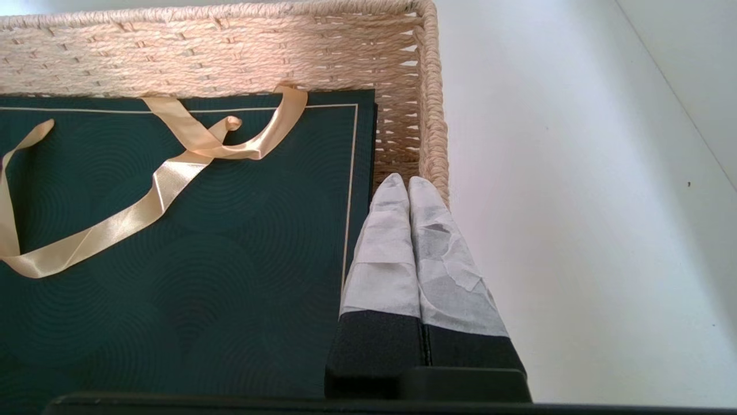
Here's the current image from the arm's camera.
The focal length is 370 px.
Prompt: What distance separates the surface at x=644, y=89 from the camera? Report lengths in mm.
Response: about 303 mm

Prompt: What distance separates the surface at x=119, y=177 from the camera? Report lengths in mm.
Response: about 252 mm

Prompt: What distance separates the surface at x=200, y=89 from the camera? Report lengths in mm.
Response: about 262 mm

Prompt: What distance separates the surface at x=310, y=182 from the camera? Report lengths in mm.
Response: about 232 mm

Prompt: What distance separates the surface at x=536, y=242 from the camera? Report lengths in mm.
Response: about 245 mm

